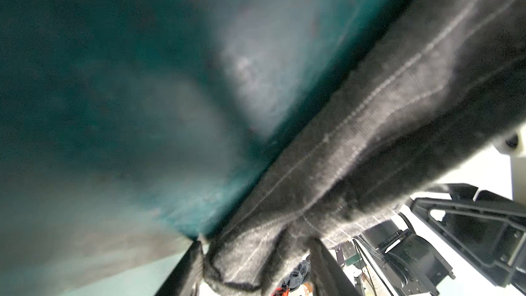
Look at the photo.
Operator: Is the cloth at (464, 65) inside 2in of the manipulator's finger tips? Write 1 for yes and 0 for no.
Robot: 0
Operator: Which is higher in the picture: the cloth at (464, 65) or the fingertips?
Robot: the cloth at (464, 65)
